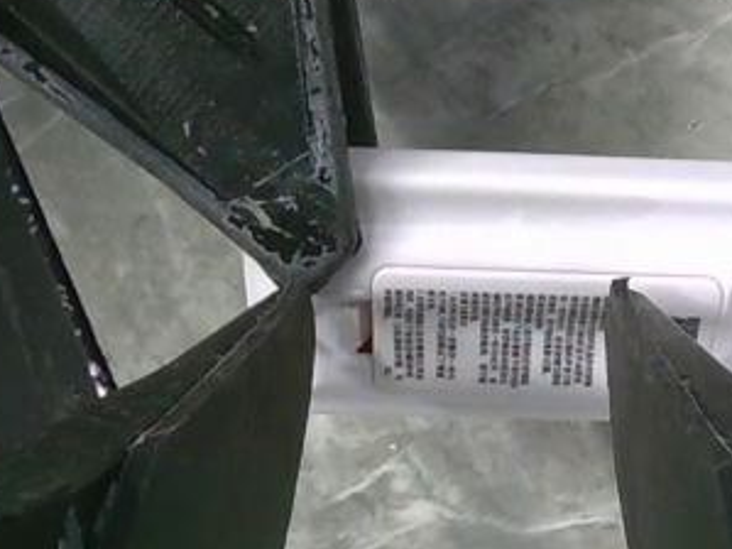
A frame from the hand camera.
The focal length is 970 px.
Along the camera's viewing axis, the surface at (94, 224) is eleven inches out.
In the real scene, the surface at (94, 224) and the surface at (436, 540) are separated by five inches, point to point.
As the crow flies, the surface at (255, 131) to the surface at (436, 523) is five inches.
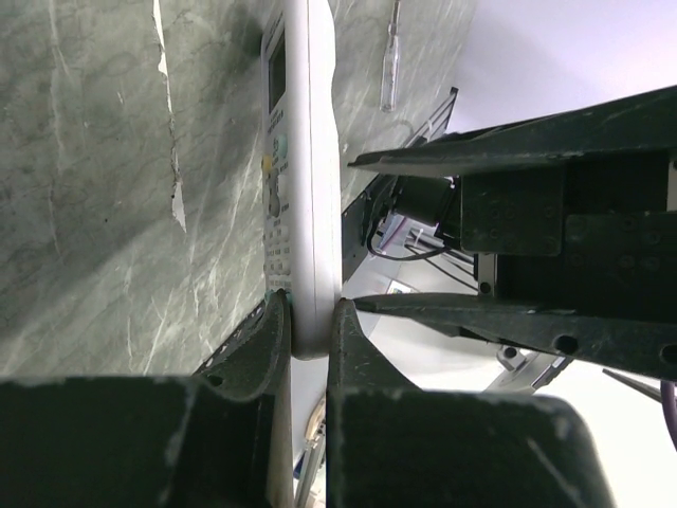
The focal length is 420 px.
Along the camera's viewing axis, the surface at (17, 266) is five inches out.
In the real scene, the surface at (367, 457) and the surface at (151, 297) are separated by seven inches, point to point.
As the crow flies, the surface at (17, 266) to the surface at (196, 150) is three inches.
